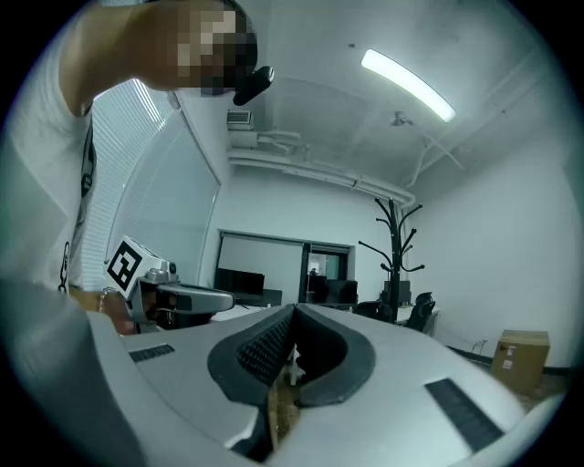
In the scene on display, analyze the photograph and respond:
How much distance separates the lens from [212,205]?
69.88 inches

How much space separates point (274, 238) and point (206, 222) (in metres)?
1.035

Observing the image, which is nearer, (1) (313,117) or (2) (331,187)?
(1) (313,117)

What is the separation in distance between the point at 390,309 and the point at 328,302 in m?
1.429

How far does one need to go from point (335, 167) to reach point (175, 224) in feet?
7.565

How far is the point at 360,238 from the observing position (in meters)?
2.364

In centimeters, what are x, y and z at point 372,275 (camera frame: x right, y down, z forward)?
(141.6, 76.0, 224.5)

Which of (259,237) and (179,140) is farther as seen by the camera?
(259,237)

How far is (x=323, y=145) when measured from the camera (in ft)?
7.831

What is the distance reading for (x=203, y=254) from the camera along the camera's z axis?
163.2 cm

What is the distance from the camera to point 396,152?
7.221ft

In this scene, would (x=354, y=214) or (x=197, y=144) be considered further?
(x=354, y=214)

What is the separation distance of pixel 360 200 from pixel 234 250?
250.1 cm

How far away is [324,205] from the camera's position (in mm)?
2379

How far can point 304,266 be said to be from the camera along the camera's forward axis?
226.4 cm

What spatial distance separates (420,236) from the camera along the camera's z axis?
2.231 m

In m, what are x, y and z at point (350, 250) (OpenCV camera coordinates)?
(1.023, 0.314, 2.389)

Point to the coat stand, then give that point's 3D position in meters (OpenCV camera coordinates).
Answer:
(398, 242), at (0.561, 0.049, 0.641)
